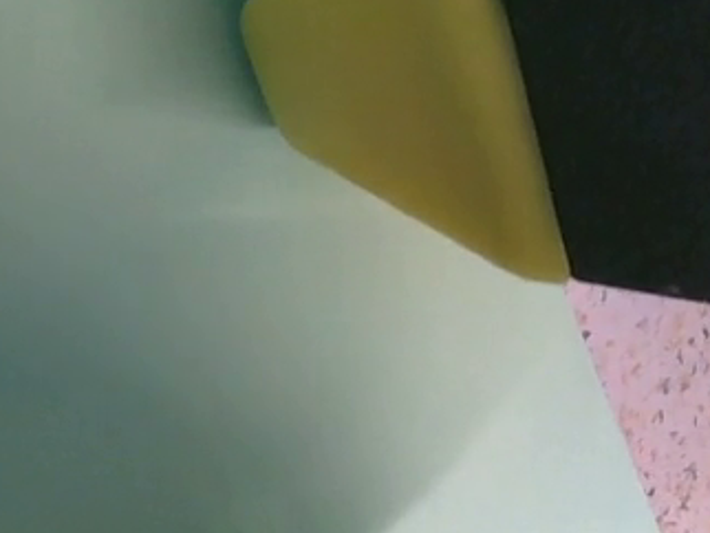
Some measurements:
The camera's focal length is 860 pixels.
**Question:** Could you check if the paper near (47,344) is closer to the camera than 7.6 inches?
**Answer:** yes

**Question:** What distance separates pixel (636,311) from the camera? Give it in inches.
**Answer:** 5.4 inches

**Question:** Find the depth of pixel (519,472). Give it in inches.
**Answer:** 4.8 inches

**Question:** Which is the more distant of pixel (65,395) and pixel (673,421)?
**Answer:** pixel (673,421)

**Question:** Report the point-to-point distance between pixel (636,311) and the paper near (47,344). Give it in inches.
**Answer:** 3.6 inches

